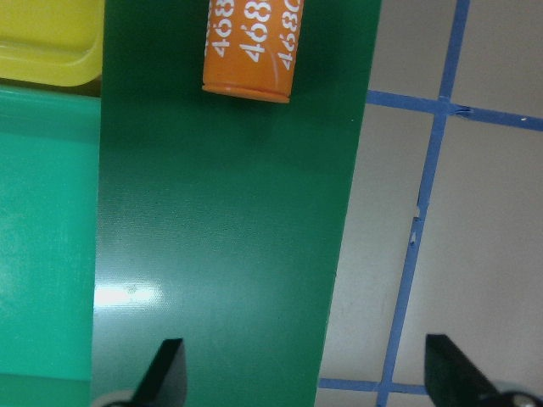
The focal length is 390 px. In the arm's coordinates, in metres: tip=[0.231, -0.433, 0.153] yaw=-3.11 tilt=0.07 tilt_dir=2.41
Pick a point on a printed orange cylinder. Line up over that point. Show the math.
Printed orange cylinder: pixel (251, 36)
Where the gripper would land: (285, 273)
Gap right in the image: about -0.017 m
Gap up in the image: about 0.129 m
Image right, in the arm's axes = (cos(yaw), sin(yaw)) = (cos(-3.11), sin(-3.11)) = (-1.000, -0.032)
Image up, in the arm's axes = (-sin(yaw), cos(yaw)) = (0.032, -1.000)
Move = gap right * image right + gap up * image up = -0.017 * (-1.000, -0.032) + 0.129 * (0.032, -1.000) = (0.021, -0.128) m
Goal = tip + move = (0.231, -0.433) + (0.021, -0.128) = (0.252, -0.561) m
Length of the move = sqrt(0.021^2 + (-0.128)^2) = 0.130 m
Lined up before the move (within 0.02 m)? 0.130 >= 0.02, so no
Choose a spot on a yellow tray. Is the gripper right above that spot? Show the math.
Yellow tray: pixel (52, 38)
Where the gripper would land: (285, 273)
Gap right in the image: about -0.157 m
Gap up in the image: about 0.157 m
Image right, in the arm's axes = (cos(yaw), sin(yaw)) = (cos(-3.11), sin(-3.11)) = (-1.000, -0.032)
Image up, in the arm's axes = (-sin(yaw), cos(yaw)) = (0.032, -1.000)
Move = gap right * image right + gap up * image up = -0.157 * (-1.000, -0.032) + 0.157 * (0.032, -1.000) = (0.162, -0.152) m
Goal = tip + move = (0.231, -0.433) + (0.162, -0.152) = (0.393, -0.585) m
Length of the move = sqrt(0.162^2 + (-0.152)^2) = 0.222 m
Lined up (within 0.02 m)? 0.222 >= 0.02, so no
